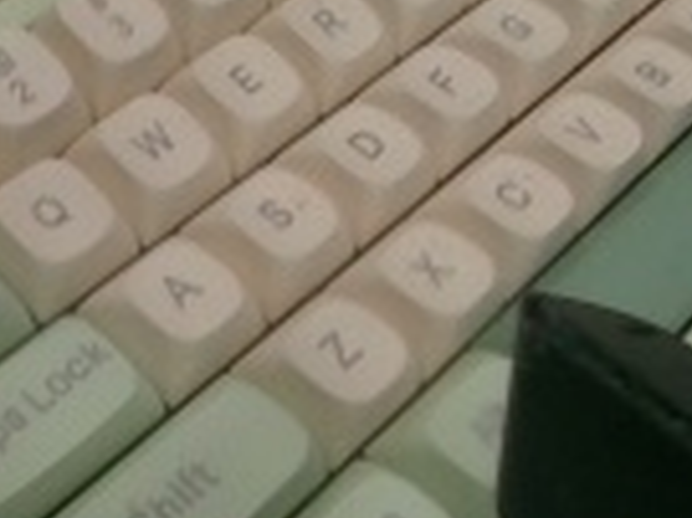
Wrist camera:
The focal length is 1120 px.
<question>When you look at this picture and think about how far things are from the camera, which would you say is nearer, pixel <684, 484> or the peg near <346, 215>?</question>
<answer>not in view</answer>
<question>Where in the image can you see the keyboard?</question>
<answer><304, 259></answer>
